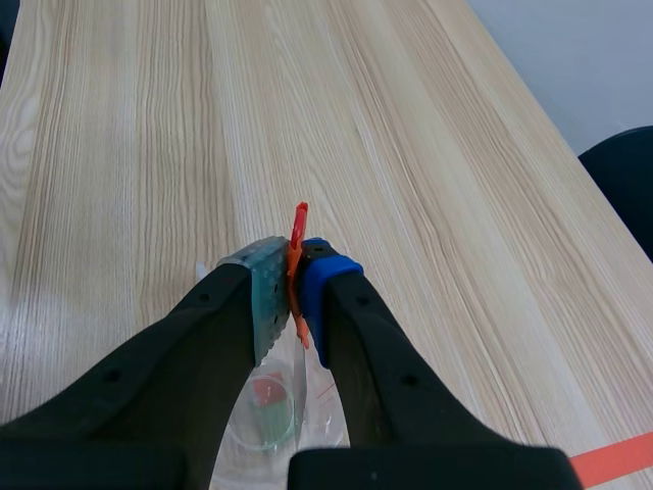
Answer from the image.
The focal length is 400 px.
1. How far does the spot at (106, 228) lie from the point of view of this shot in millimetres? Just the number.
320
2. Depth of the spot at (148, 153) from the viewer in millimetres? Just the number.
365
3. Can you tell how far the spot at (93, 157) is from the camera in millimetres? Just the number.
353
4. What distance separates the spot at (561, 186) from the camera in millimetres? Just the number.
427
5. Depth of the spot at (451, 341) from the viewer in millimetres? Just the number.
315
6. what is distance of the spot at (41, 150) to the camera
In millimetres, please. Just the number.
348
